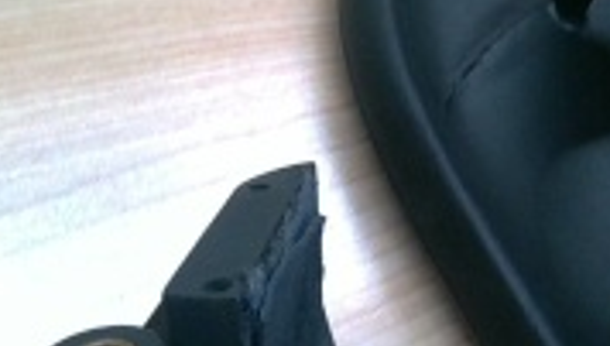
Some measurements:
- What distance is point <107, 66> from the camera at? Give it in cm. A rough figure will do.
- 18 cm
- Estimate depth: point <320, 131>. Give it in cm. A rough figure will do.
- 18 cm
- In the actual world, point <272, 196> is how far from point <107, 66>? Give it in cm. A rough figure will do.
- 9 cm
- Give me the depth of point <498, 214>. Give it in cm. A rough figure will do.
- 16 cm
